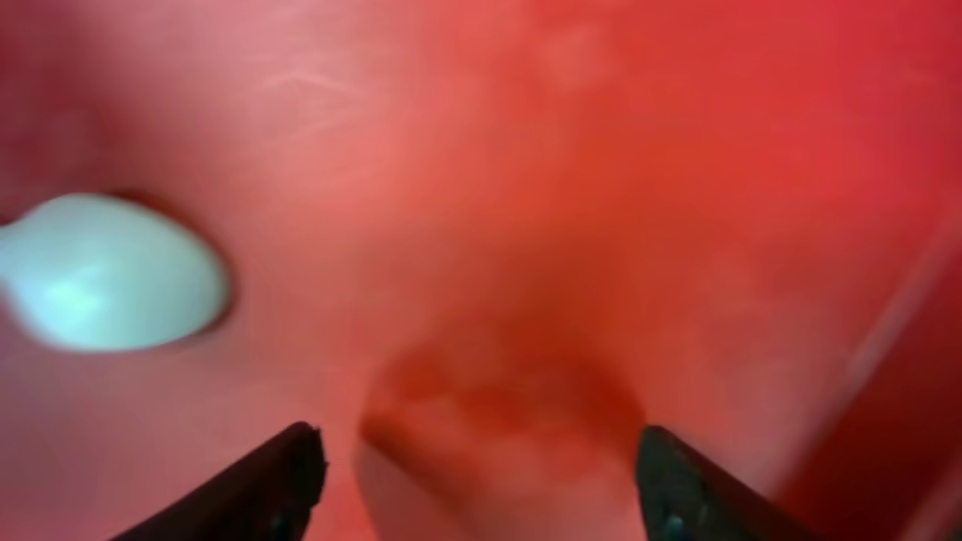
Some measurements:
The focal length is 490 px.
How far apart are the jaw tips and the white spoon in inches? 3.3
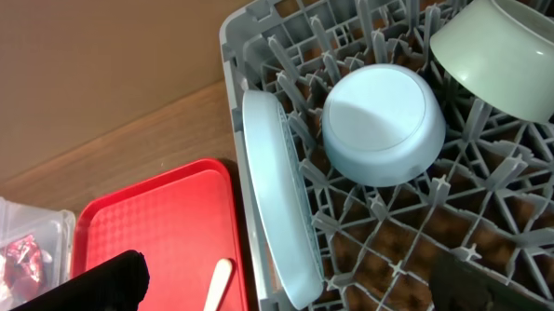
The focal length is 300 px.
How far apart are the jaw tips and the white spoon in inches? 12.0
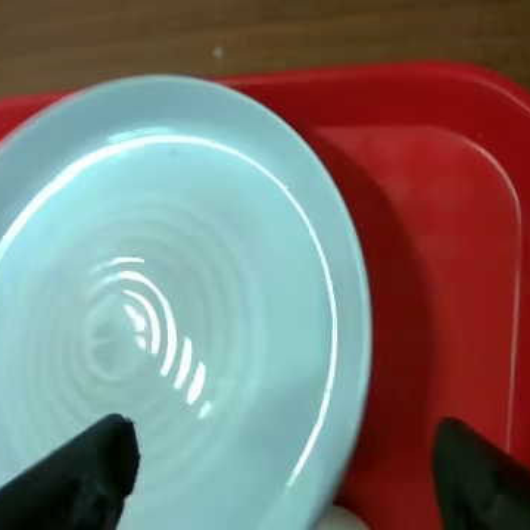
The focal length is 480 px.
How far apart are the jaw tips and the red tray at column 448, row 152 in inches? 4.0
